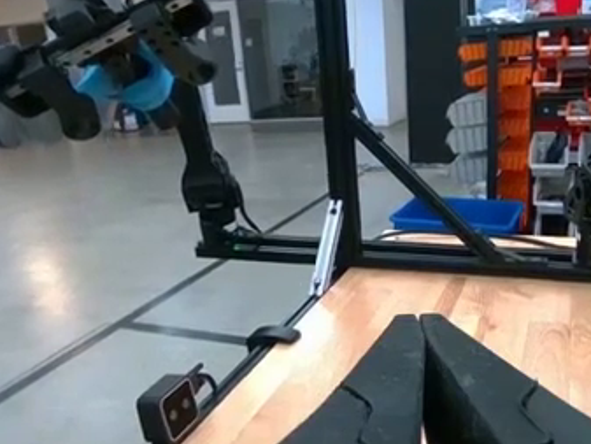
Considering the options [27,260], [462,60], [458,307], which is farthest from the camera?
[27,260]

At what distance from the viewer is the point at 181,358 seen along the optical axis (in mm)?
2407

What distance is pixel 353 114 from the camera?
805mm

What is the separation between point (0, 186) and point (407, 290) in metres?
5.75

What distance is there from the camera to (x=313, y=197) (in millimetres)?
4134

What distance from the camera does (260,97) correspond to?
5639 millimetres

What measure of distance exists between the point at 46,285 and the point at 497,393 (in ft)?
11.97

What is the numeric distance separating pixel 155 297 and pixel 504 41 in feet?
7.12

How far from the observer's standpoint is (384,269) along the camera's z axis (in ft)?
2.81

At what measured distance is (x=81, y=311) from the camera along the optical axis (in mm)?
2973

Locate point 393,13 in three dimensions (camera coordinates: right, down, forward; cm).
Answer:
(93.4, -195.6, 527.0)

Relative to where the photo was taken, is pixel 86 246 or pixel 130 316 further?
pixel 86 246

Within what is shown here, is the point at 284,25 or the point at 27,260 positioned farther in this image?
the point at 284,25

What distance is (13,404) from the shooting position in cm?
222.0

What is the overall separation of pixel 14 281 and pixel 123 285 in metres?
0.71

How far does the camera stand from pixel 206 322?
8.886 ft

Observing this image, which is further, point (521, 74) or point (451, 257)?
point (521, 74)

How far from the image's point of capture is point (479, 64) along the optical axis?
2.75 m

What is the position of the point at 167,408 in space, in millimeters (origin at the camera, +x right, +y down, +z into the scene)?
(-111, 164, 506)

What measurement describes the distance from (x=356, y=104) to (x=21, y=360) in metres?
2.29

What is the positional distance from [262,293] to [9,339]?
46.53 inches

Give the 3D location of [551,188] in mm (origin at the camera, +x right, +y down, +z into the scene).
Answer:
(1148, -150, 2413)

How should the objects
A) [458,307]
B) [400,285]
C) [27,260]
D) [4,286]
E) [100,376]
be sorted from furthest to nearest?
[27,260] → [4,286] → [100,376] → [400,285] → [458,307]
